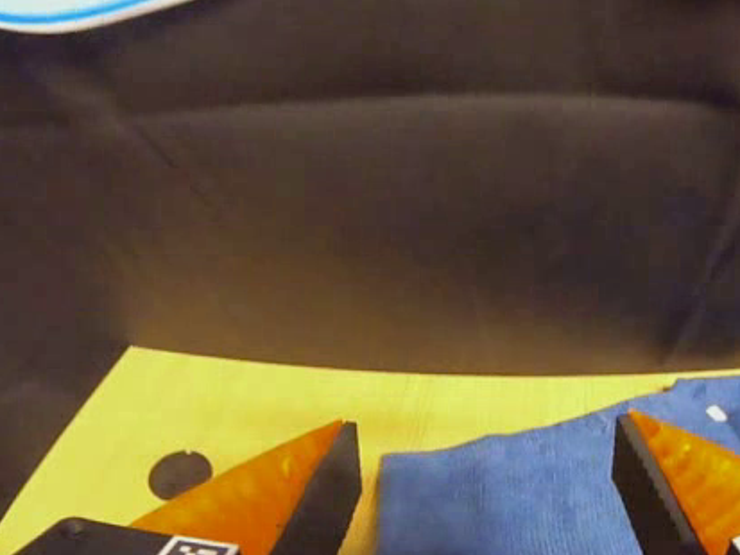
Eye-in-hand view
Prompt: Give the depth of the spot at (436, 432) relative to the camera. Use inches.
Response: 17 in

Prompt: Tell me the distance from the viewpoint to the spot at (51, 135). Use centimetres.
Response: 31 cm

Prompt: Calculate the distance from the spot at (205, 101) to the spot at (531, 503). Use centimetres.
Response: 33 cm

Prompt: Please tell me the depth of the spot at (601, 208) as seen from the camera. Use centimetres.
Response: 28 cm

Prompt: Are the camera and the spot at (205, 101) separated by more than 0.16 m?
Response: yes

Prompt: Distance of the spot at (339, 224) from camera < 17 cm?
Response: no

